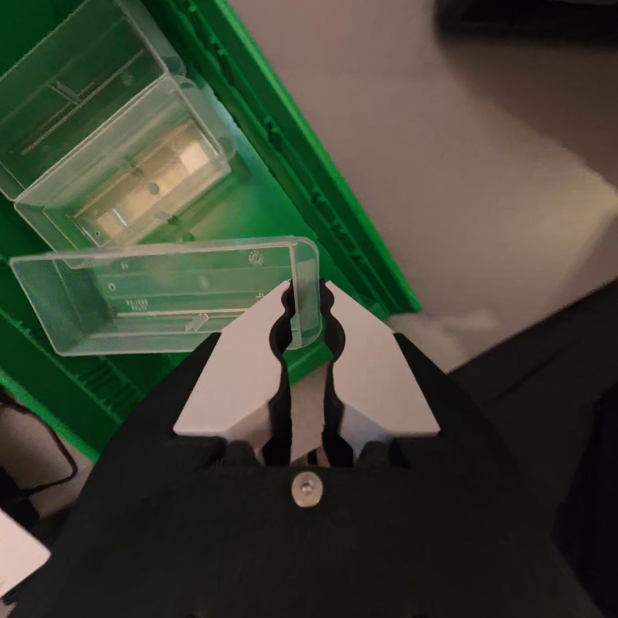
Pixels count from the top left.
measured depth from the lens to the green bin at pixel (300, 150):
143 mm
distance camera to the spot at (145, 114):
182 mm
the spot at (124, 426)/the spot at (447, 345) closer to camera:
the spot at (124, 426)
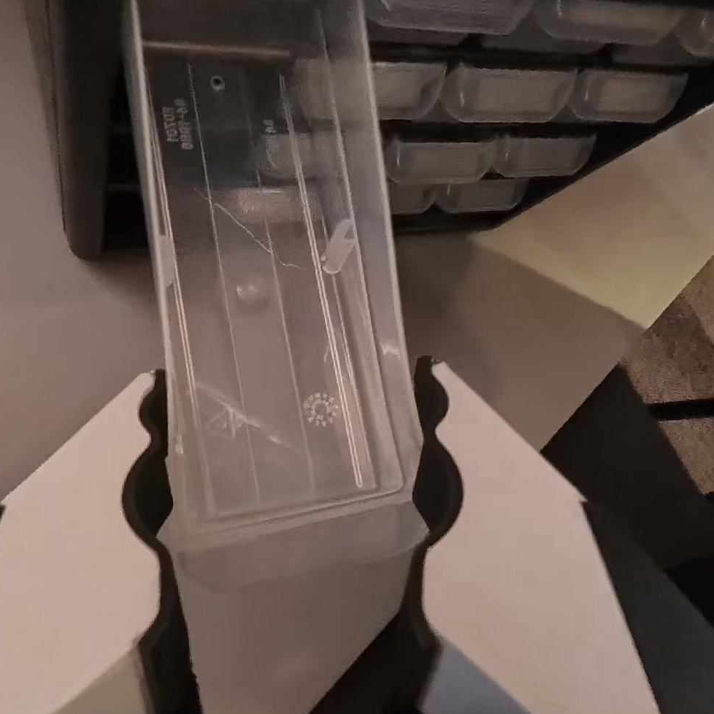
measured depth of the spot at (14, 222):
291 mm
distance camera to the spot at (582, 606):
74 mm
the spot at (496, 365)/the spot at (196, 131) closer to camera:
the spot at (196, 131)
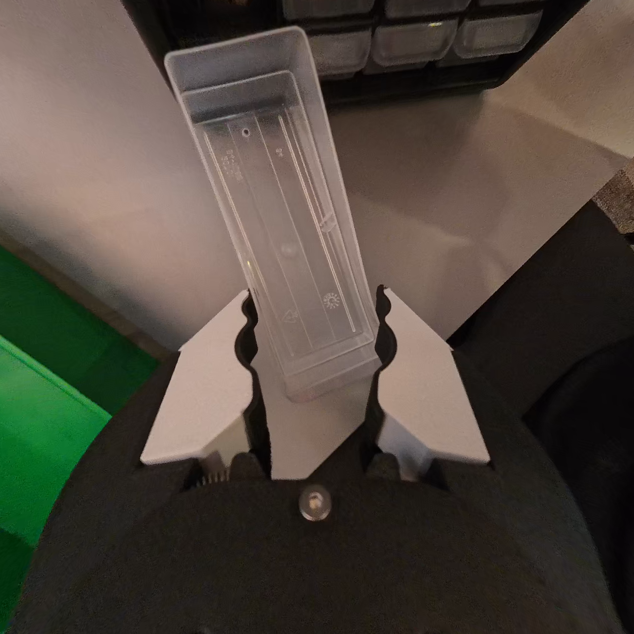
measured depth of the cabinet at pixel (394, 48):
174 mm
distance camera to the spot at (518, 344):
269 mm
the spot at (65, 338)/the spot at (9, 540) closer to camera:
the spot at (65, 338)
